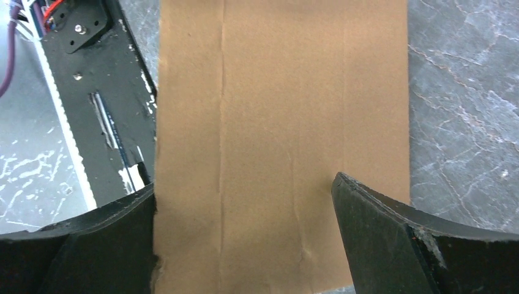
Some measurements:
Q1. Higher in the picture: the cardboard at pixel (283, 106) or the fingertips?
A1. the cardboard at pixel (283, 106)

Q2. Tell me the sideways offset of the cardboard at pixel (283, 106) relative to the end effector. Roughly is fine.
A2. right: 15 mm

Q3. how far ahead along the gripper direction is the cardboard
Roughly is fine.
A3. about 25 mm

